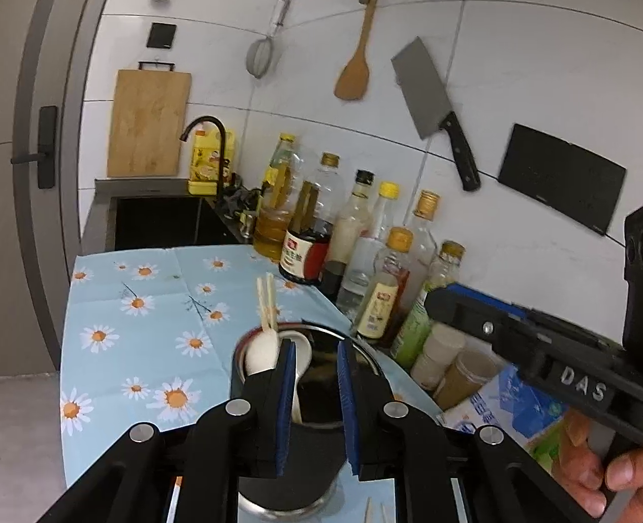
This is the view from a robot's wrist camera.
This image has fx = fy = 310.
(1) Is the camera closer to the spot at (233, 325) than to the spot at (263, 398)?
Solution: No.
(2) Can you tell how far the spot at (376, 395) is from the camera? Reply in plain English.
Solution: It's about 8.7 cm away.
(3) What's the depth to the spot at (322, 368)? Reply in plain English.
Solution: Roughly 25.4 cm.
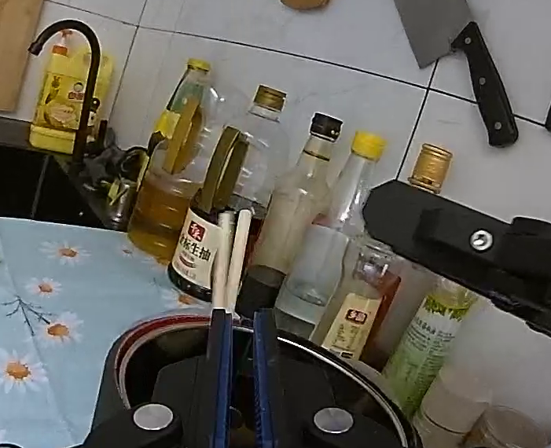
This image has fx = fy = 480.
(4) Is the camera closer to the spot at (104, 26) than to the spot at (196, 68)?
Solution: No.
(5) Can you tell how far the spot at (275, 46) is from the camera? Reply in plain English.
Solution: It's about 65.6 cm away.
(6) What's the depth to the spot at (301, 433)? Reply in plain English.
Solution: Roughly 8.1 cm.
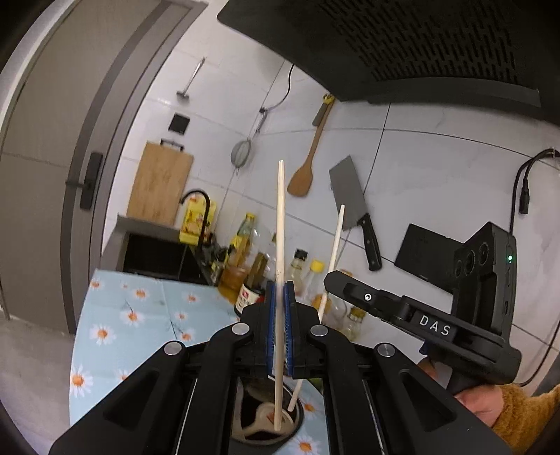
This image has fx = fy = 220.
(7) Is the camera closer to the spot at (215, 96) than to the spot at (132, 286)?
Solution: No.
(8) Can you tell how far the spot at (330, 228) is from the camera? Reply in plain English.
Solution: It's about 54.1 cm away.
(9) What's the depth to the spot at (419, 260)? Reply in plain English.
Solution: Roughly 34.4 cm.
